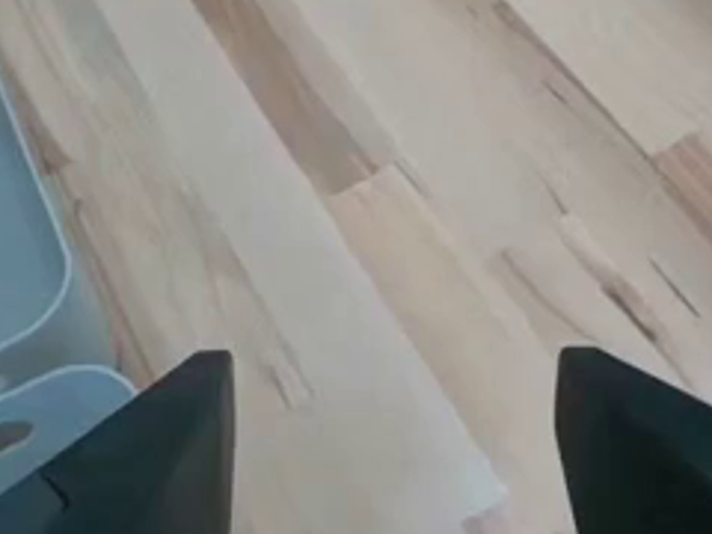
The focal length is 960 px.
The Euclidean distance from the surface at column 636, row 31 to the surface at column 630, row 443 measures 0.400 m.
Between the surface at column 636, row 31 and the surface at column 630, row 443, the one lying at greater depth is the surface at column 636, row 31.
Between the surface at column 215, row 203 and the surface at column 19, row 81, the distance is 0.135 m.
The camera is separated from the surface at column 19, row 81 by 0.476 m.
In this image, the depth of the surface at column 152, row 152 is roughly 0.446 m.
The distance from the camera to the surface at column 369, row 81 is 0.453 m.
